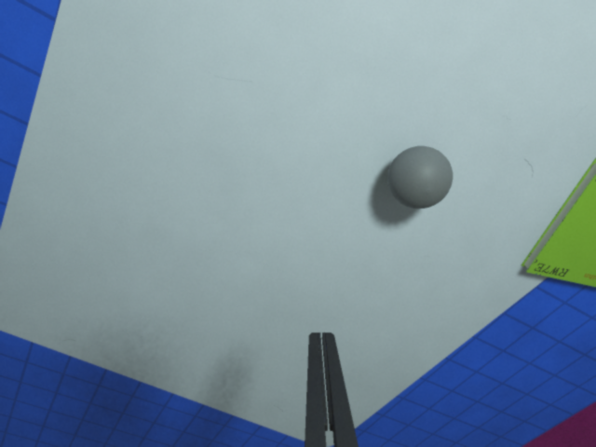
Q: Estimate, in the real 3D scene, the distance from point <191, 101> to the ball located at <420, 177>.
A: 6.3 inches
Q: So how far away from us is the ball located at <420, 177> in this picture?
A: 9.1 inches
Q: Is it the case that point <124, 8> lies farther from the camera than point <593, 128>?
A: no
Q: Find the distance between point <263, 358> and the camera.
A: 14.9 inches
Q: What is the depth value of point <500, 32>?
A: 8.9 inches
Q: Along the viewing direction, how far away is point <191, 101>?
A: 9.7 inches
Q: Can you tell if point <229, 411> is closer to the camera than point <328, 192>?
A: no
